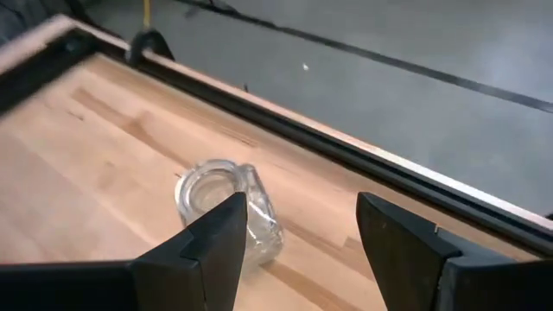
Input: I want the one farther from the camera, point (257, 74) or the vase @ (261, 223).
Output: point (257, 74)
